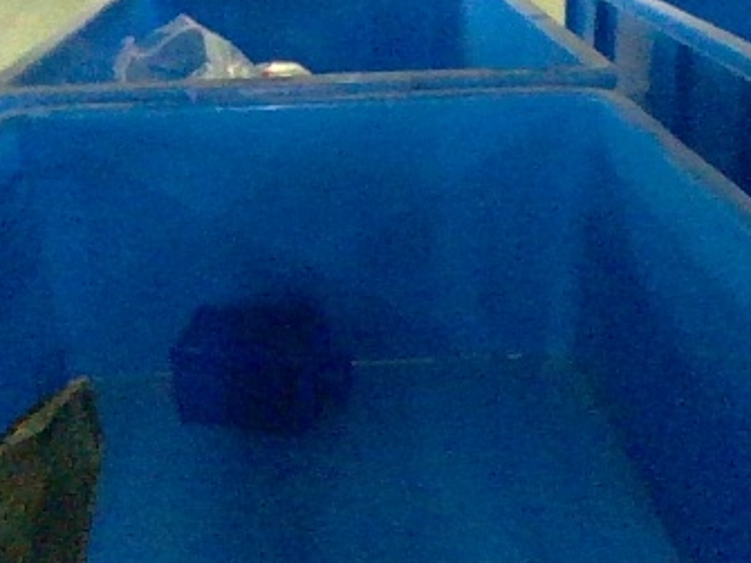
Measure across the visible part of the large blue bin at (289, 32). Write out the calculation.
True size ≈ 33.7 cm
Edges: (52, 41), (556, 24)
Size in the image = √((556 − 52)² + (41 − 24)²) = 504 px
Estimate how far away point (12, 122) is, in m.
0.448
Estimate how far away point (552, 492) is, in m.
0.417
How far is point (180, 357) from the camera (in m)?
0.452
